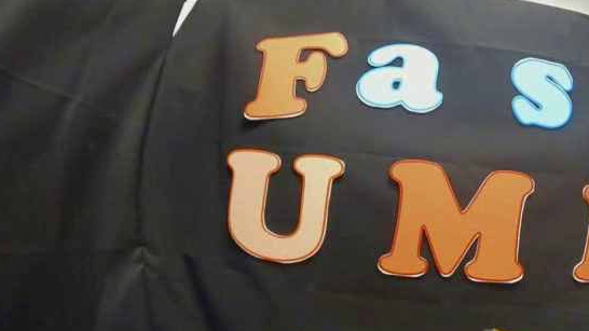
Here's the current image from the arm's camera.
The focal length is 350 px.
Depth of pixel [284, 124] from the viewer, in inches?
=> 38.6 in
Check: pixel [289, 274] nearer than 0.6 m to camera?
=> No
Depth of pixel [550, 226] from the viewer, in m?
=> 0.680 m
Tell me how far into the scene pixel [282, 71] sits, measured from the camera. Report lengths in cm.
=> 104.0 cm
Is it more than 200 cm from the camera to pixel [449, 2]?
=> No
